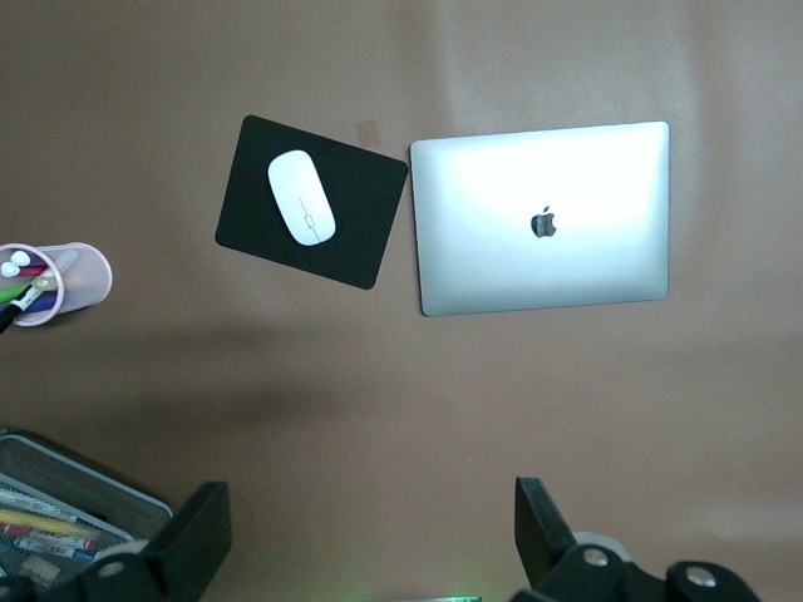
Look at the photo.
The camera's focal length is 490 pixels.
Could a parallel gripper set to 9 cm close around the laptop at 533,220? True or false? false
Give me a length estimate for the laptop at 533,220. 30.3 cm
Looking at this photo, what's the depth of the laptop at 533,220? 58.4 cm
